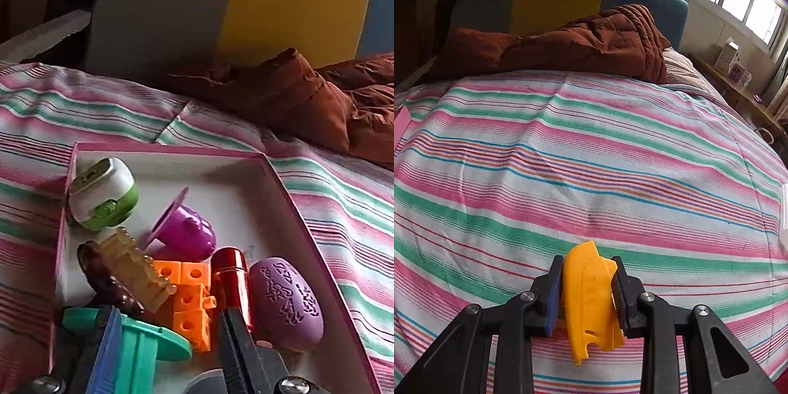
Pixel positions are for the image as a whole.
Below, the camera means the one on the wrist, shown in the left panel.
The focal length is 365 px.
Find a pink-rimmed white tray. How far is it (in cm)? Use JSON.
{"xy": [237, 199], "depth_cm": 33.8}
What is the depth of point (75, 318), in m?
0.178
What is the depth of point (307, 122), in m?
0.434
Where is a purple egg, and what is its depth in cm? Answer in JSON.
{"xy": [285, 303], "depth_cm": 22.3}
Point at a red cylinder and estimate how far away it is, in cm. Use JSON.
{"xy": [230, 283], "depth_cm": 23.4}
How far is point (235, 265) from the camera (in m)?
0.244
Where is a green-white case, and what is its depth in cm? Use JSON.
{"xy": [104, 191], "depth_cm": 24.8}
